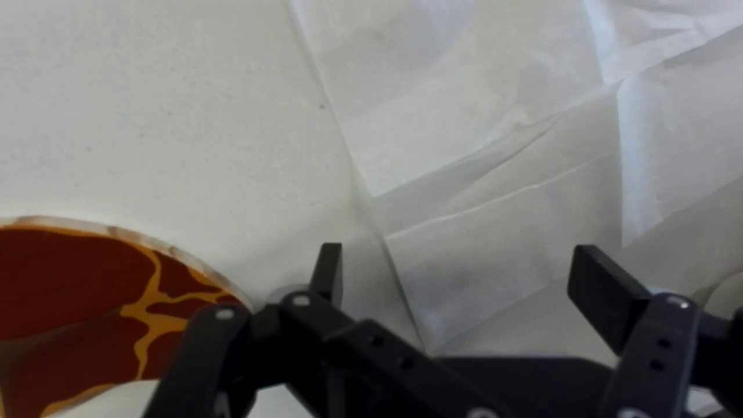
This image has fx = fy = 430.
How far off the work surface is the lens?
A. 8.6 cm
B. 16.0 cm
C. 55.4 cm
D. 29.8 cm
B

